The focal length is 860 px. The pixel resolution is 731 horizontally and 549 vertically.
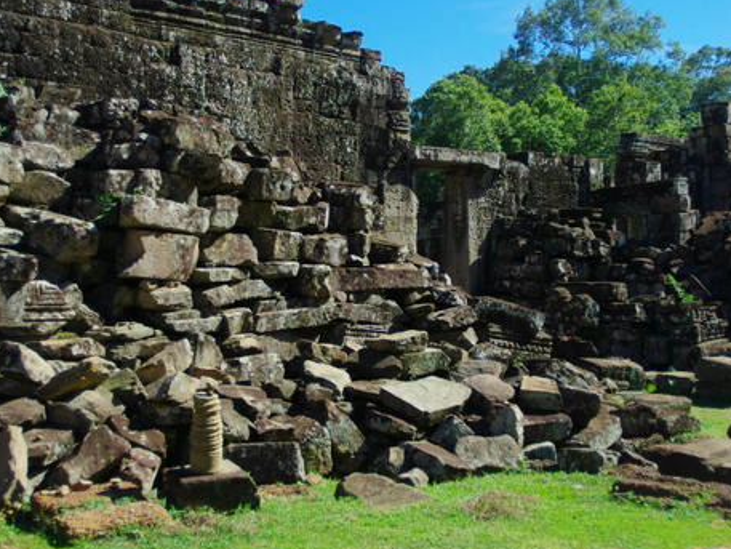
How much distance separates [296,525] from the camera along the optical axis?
5.15 m

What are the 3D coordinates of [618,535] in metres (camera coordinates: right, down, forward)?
(1.55, 1.59, 5.27)

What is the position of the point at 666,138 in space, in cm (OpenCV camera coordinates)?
(722, -327, 2046)

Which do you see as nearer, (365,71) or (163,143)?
(163,143)

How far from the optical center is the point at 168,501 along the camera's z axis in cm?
534

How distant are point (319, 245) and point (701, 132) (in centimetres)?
1460

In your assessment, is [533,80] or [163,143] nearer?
[163,143]

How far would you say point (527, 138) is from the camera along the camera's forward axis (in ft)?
92.0

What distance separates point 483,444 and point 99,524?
10.1 feet

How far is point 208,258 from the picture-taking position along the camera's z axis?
7.36 meters

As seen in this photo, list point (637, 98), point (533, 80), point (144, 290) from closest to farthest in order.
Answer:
point (144, 290) → point (637, 98) → point (533, 80)

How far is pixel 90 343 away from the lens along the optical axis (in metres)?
6.17

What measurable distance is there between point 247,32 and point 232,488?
5.77m

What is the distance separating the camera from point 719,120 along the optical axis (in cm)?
1947

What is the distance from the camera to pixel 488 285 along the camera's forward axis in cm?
1648

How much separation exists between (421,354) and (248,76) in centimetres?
368

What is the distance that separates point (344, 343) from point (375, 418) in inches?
61.4

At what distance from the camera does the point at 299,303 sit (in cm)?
805

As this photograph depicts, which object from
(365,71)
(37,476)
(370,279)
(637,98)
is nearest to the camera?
(37,476)

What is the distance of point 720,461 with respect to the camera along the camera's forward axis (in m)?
6.85

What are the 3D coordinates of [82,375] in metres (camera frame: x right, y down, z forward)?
(-1.86, 0.66, 5.70)

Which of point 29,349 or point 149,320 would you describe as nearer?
point 29,349

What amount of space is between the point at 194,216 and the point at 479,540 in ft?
11.6
